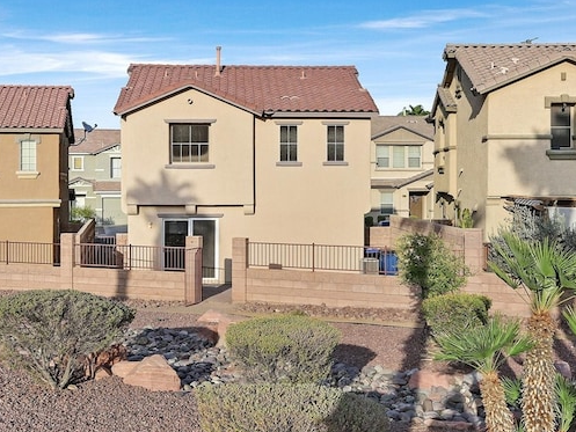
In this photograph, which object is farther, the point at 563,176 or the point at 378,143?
the point at 378,143

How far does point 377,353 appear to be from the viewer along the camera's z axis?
14.1 metres

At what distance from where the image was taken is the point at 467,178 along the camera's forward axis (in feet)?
87.2

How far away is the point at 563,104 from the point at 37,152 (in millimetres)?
18300

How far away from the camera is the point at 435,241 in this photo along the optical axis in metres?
16.3

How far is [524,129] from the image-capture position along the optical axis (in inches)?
919

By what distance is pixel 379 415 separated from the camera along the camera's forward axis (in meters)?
6.66

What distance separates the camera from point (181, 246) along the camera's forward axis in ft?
80.4

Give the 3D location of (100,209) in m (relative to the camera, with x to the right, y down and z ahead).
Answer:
(-14.08, -0.52, 54.40)

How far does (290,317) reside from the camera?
12.0m

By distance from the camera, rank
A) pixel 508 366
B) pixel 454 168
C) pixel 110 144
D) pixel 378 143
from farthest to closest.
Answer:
pixel 110 144, pixel 378 143, pixel 454 168, pixel 508 366

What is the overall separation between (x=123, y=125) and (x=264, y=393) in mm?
18750

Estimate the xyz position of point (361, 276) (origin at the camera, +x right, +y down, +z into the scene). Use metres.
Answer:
(1.90, 1.57, 19.05)

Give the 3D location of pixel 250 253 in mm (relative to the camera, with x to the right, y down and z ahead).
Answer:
(-1182, 1180, 23218)

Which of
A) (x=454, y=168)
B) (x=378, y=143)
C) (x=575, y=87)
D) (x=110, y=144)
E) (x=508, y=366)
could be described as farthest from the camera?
(x=110, y=144)

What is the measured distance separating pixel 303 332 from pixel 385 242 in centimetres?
1897

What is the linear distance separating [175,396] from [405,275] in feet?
24.7

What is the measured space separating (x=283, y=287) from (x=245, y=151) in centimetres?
614

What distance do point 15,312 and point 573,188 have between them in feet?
60.7

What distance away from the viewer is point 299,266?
900 inches

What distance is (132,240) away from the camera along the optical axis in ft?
79.4

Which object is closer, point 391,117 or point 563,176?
point 563,176

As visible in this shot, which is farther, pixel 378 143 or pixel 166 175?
pixel 378 143
